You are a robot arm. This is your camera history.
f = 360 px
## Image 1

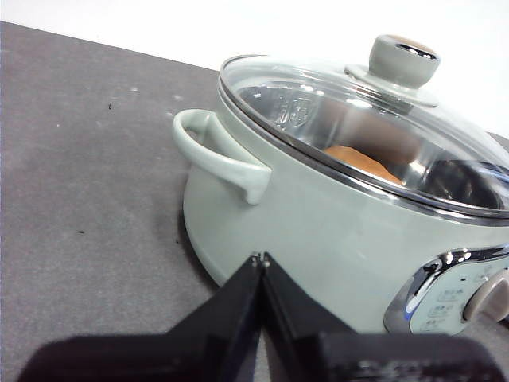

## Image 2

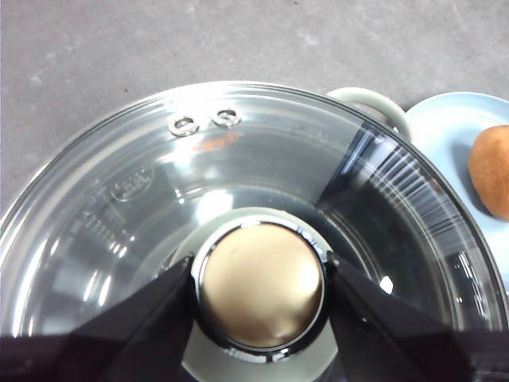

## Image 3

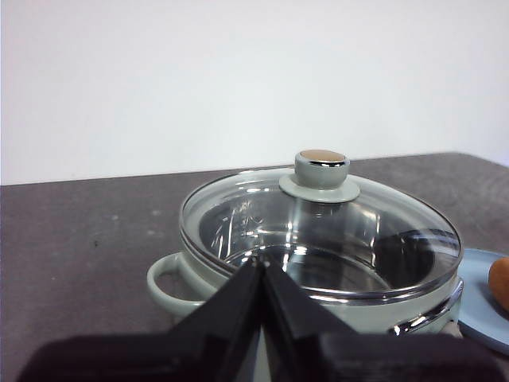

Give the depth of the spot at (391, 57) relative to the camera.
89.5 centimetres
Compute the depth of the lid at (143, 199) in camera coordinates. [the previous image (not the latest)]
20.9 centimetres
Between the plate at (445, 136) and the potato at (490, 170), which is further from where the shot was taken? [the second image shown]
the plate
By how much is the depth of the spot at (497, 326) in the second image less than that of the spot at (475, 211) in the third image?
51.5 centimetres
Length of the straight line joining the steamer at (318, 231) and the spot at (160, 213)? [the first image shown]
17.8 centimetres
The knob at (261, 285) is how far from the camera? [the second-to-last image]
11.3 centimetres
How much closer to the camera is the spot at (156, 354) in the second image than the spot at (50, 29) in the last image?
53.1 centimetres
